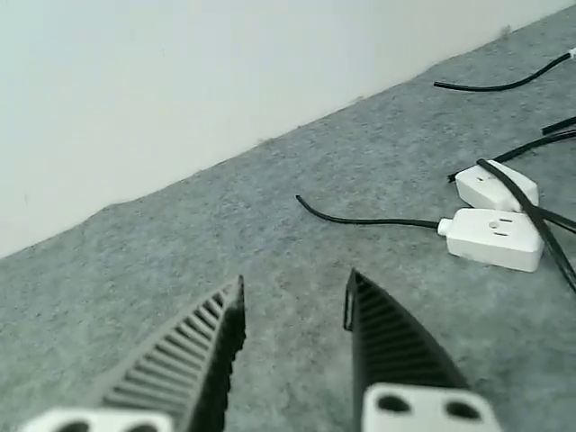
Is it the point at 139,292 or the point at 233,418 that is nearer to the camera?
the point at 233,418

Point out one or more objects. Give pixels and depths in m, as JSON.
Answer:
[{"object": "sockets", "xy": [499, 235], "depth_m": 0.234}]

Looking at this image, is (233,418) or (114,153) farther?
(114,153)

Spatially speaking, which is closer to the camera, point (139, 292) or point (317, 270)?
point (317, 270)

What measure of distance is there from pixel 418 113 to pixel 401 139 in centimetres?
4.8

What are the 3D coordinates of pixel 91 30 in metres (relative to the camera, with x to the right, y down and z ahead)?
(-0.172, -0.165, 0.360)

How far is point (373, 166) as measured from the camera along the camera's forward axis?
0.362m

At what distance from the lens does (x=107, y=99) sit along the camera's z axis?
0.393 m

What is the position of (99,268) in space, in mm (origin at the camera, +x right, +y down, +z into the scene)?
(-168, 47, 367)

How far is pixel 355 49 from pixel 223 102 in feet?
0.504

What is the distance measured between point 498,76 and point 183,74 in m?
0.317

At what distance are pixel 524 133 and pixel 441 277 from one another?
0.167 meters

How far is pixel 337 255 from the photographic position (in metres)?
0.289

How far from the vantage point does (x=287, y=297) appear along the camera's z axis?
0.273 m

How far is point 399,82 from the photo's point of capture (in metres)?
0.475

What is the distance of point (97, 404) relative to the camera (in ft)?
0.252

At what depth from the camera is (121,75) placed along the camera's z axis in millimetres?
385

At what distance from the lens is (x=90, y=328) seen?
30.8cm
